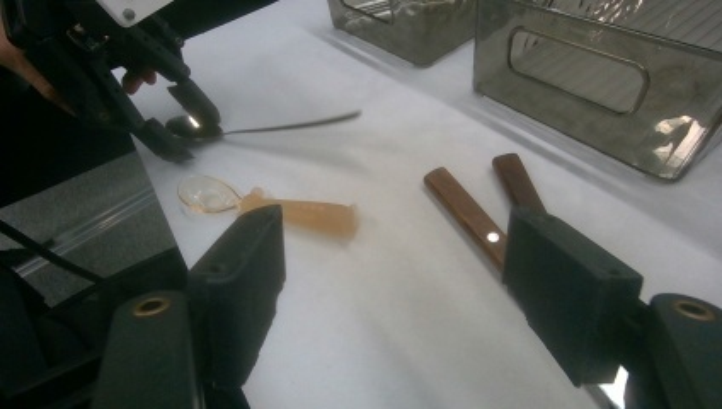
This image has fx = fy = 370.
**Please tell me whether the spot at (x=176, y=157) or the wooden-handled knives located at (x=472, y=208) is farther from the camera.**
spot at (x=176, y=157)

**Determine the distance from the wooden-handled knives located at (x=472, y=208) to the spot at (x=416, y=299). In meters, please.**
0.060

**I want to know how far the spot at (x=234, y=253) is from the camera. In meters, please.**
0.074

